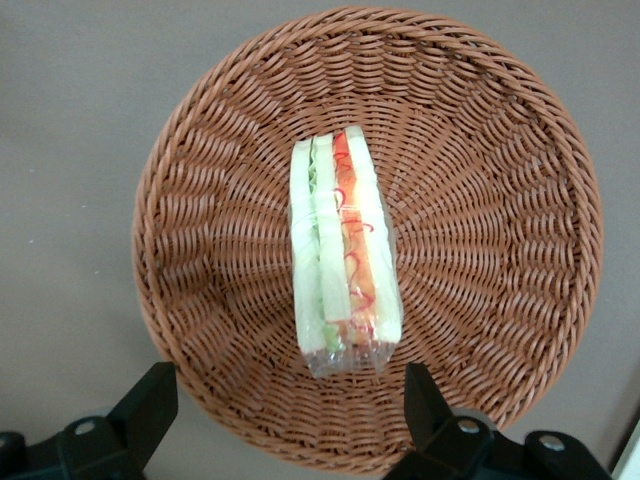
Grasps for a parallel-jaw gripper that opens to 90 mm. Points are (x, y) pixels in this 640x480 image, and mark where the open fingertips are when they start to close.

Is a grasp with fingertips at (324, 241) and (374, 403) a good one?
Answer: No

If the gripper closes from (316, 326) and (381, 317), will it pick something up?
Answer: No

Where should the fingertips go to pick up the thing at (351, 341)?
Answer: [[274, 287], [414, 262]]

